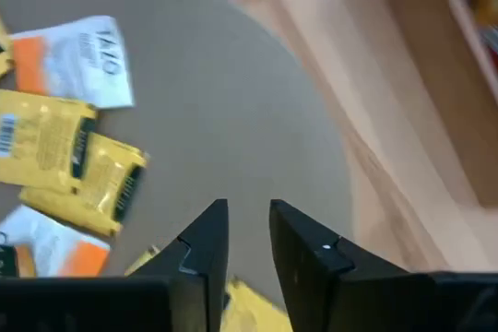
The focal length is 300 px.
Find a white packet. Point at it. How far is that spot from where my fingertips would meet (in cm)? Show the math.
Where the fingertips would meet: pixel (255, 216), depth ~ 10.9 cm
White packet: pixel (89, 57), depth ~ 21.6 cm
Ahead = object depth - fingertip depth = 21.6 - 10.9 = 10.7 cm
Right of the fingertips ~ -10.9 cm
Down from the fingertips ~ -9.6 cm
Straight-line distance = sqrt(ahead**2 + right**2 + down**2) = sqrt(10.7**2 + (-10.9)**2 + (-9.6)**2) = 18.0 cm
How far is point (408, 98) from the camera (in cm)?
24.3
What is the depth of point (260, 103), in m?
0.233
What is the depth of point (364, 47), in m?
0.244
